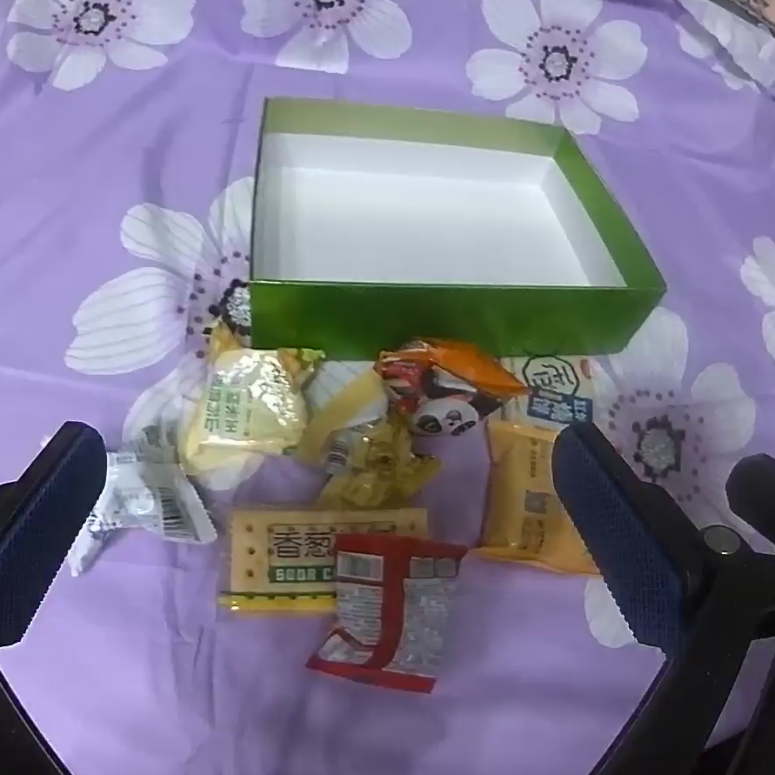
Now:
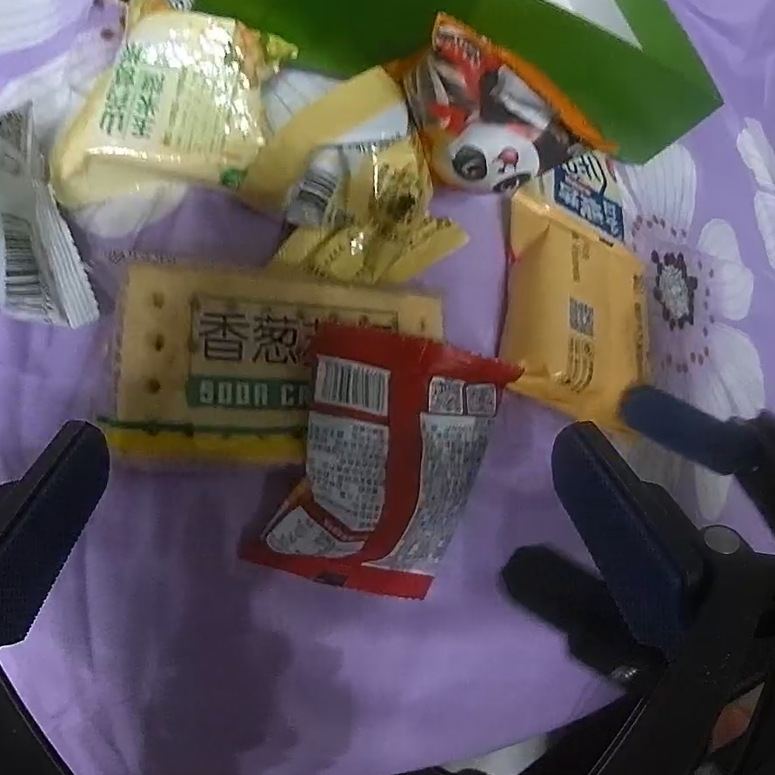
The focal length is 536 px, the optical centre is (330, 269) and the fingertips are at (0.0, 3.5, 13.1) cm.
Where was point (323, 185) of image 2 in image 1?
[343, 450]
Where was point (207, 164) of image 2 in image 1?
[273, 444]
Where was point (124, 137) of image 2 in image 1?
[221, 433]
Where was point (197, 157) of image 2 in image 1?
[266, 441]
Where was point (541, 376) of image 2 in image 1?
[502, 546]
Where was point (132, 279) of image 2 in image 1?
[234, 518]
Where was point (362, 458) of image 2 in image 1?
[366, 605]
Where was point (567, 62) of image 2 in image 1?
[516, 315]
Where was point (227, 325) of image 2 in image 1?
[289, 539]
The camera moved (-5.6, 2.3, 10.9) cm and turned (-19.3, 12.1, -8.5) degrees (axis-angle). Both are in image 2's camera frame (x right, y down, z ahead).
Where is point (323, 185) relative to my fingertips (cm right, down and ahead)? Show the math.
Match in image 1: (343, 450)
Lens distortion: small
Without the rotation = (343, 450) rotated by (19.3, -12.1, 8.5) degrees = (217, 256)
Disparity in x = 217 - 323 = -106 px
Pixels from centre = 217 - 330 = -113 px
Depth = (focal length * move right - pixels from centre * move ahead) / disparity = (536 * (-5.6) - (-113) * 10.9) / (-106) = (-3001.6 - (-1231.7)) / (-106) = -1769.9 / (-106) = 16.7 cm
Right of the camera = (x - centre x) * depth / focal length = (323 - 330) * 16.7 / 536 = -0.2 cm
Down from the camera = (y - centre y) * depth / focal length = (185 - 269) * 16.7 / 536 = -2.6 cm
Offset = (right, down, depth) - fingertips = (-0.2, -2.6, 16.7) - (0.0, 3.5, 13.1) = (-0.2, -6.1, 3.6) cm
Between the fingers? no
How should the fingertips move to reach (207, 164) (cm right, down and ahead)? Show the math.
Match in image 1: (273, 444)
Lens distortion: too large to triangulate
Estimated depth: about 16.4 cm
Right of the camera: about -3.9 cm
Down from the camera: about -3.3 cm
Offset = (right, down, depth) - fingertips = (-3.9, -3.3, 16.4) - (0.0, 3.5, 13.1) = (-3.9, -6.8, 3.3) cm
Between the fingers? no
